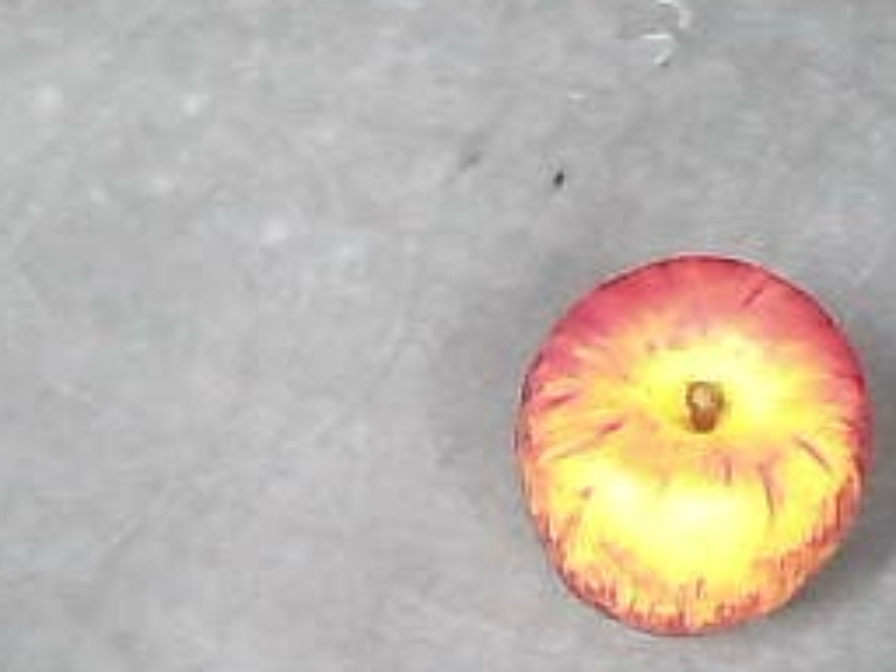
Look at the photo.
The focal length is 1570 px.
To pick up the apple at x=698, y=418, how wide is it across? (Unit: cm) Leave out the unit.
6.5
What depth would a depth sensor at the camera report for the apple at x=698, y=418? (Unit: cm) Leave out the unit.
30.3
